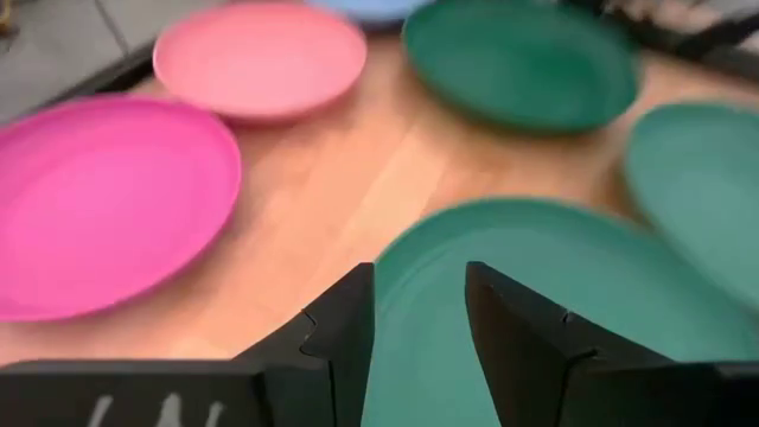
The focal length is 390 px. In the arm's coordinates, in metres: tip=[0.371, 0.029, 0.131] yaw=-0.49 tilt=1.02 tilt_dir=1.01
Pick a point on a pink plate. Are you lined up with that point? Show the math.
Pink plate: at (256, 59)
Going straight down, the gripper lands at: (375, 398)
Gap right in the image ≈ -0.132 m
Gap up in the image ≈ 0.330 m
Image right, in the arm's axes = (cos(yaw), sin(yaw)) = (cos(-0.49), sin(-0.49)) = (0.882, -0.471)
Image up, in the arm's axes = (-sin(yaw), cos(yaw)) = (0.471, 0.882)
Move = gap right × image right + gap up × image up = -0.132 × (0.882, -0.471) + 0.330 × (0.471, 0.882) = (0.039, 0.353) m
New position = tip + move = (0.371, 0.029) + (0.039, 0.353) = (0.410, 0.382) m
Distance to move = √(0.039² + 0.353²) = 0.355 m
Lined up (within 0.02 m)? 0.355 ≥ 0.02, so no
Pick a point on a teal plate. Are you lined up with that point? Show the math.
Teal plate: at (691, 160)
Going straight down, the gripper lands at: (375, 398)
Gap right in the image ≈ 0.309 m
Gap up in the image ≈ 0.225 m
Image right, in the arm's axes = (cos(yaw), sin(yaw)) = (cos(-0.49), sin(-0.49)) = (0.882, -0.471)
Image up, in the arm's axes = (-sin(yaw), cos(yaw)) = (0.471, 0.882)
Move = gap right × image right + gap up × image up = 0.309 × (0.882, -0.471) + 0.225 × (0.471, 0.882) = (0.379, 0.053) m
New position = tip + move = (0.371, 0.029) + (0.379, 0.053) = (0.750, 0.082) m
Distance to move = √(0.379² + 0.053²) = 0.383 m
Lined up (within 0.02 m)? 0.383 ≥ 0.02, so no
